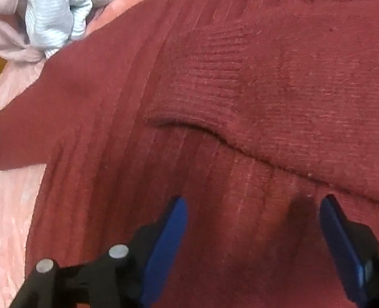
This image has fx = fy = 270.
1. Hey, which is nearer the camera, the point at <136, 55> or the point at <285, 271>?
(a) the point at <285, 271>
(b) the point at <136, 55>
a
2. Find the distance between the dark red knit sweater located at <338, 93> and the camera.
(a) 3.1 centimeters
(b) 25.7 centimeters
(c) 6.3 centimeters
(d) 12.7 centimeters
d
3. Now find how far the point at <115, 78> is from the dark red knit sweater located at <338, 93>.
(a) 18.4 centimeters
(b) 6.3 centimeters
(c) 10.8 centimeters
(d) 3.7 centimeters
a
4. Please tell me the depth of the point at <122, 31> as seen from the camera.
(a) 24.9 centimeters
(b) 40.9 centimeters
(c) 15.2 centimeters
a
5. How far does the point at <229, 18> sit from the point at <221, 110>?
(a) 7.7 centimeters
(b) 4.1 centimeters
a
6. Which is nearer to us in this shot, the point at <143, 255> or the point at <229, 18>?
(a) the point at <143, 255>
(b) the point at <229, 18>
a
